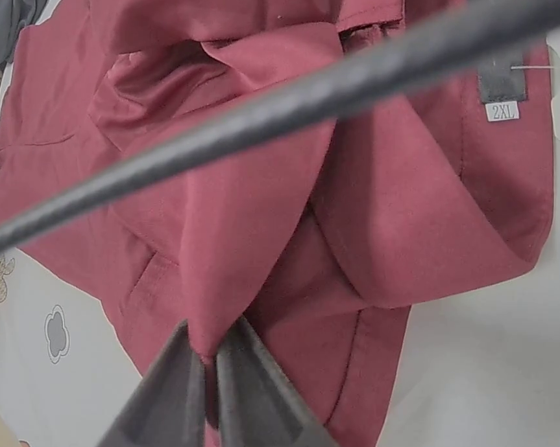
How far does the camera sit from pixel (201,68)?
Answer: roughly 15.9cm
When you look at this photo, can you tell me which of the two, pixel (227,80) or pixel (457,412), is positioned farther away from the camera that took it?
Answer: pixel (227,80)
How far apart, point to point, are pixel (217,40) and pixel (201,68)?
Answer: roughly 3.4cm
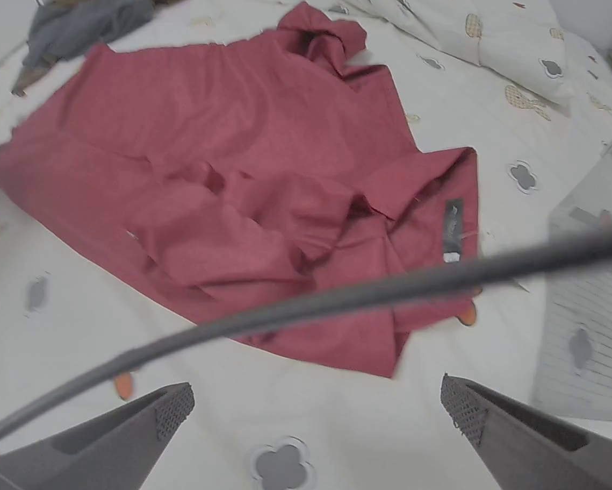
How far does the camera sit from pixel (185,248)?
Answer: roughly 18.4cm
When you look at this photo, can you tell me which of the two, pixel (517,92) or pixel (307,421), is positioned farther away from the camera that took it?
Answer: pixel (517,92)
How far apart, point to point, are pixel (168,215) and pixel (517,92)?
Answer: roughly 51.1cm
